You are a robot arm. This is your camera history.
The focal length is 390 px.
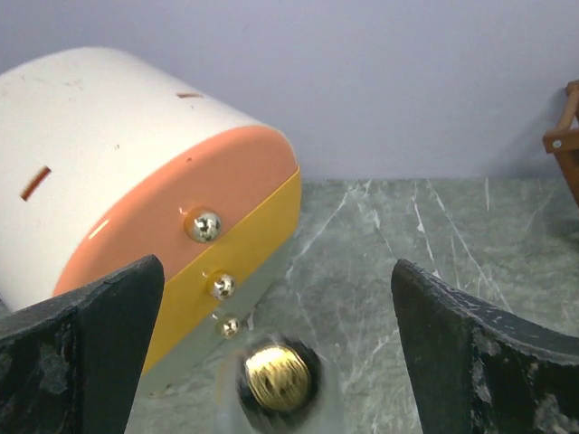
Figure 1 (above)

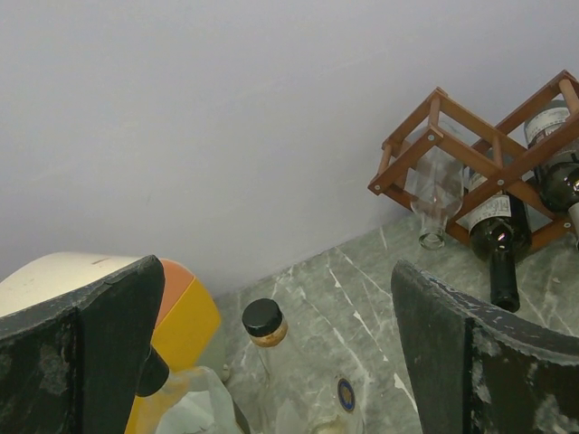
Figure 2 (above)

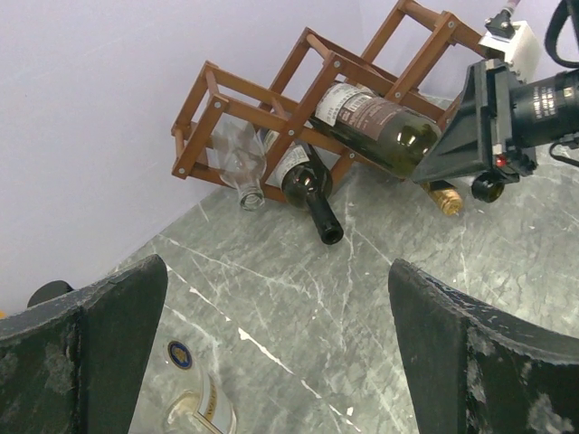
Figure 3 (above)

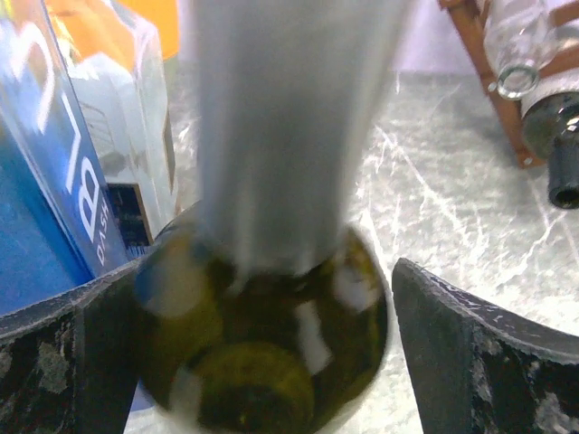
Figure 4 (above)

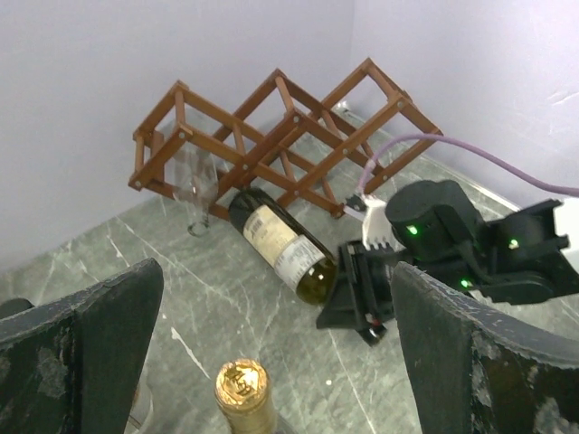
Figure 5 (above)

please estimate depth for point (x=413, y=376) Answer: 12.0 centimeters
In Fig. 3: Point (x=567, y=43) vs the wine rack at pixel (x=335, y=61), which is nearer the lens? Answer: the wine rack at pixel (x=335, y=61)
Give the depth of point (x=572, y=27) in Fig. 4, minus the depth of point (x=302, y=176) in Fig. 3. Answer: -16.3 centimeters
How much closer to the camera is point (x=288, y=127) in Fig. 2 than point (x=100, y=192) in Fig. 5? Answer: 9.6 centimeters
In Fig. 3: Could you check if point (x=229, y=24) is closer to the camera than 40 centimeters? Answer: no
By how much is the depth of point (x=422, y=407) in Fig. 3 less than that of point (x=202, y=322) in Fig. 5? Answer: 46.6 centimeters
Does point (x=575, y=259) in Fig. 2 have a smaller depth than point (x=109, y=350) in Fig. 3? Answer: no
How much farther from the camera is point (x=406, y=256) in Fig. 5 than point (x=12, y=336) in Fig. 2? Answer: 32.8 centimeters
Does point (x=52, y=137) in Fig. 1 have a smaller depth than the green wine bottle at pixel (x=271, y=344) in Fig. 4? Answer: no
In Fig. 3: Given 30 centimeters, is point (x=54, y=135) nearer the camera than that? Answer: no
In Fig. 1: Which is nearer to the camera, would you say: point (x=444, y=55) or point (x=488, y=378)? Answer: point (x=488, y=378)
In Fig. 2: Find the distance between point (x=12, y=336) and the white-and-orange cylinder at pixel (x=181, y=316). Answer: 39.3 centimeters
